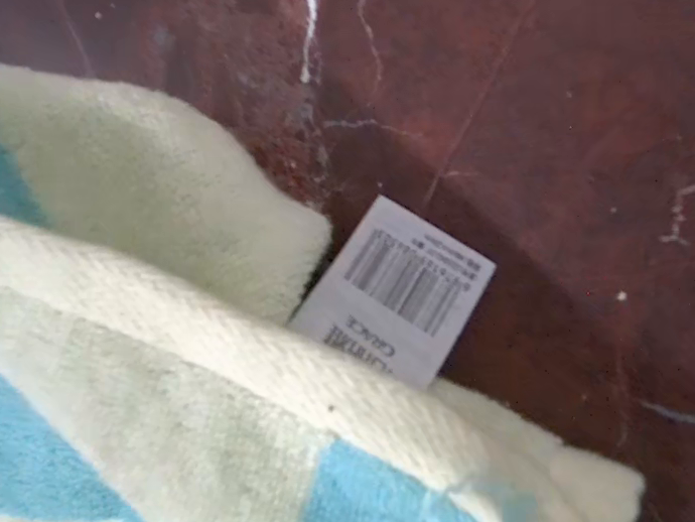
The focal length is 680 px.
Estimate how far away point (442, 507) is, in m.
0.122
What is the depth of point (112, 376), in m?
0.131
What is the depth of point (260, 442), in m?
0.130
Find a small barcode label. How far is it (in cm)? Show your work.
Location: (391, 269)
Opposite edges: (360, 252), (450, 311)
Size in the image = √((450 - 360)² + (311 - 252)²) = 108 px
Actual size ≈ 2.3 cm
Distance from the camera = focal length × actual size / size in the image = 680 × 2.3 / 108 = 14.5 cm
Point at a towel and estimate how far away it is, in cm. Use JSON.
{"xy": [41, 378], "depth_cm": 13.3}
